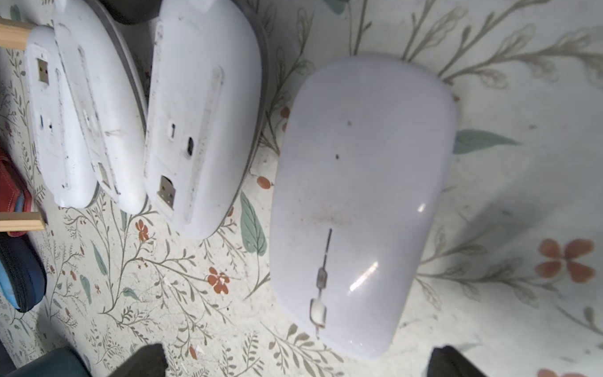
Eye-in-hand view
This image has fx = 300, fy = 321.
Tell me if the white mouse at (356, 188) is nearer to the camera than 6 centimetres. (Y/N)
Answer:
N
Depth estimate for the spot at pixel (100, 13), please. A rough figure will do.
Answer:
Approx. 13 centimetres
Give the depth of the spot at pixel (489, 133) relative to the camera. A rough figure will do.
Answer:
Approx. 9 centimetres
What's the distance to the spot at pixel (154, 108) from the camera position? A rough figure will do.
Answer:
Approx. 13 centimetres
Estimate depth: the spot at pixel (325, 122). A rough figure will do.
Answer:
Approx. 10 centimetres
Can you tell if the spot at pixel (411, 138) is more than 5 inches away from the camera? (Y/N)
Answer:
N
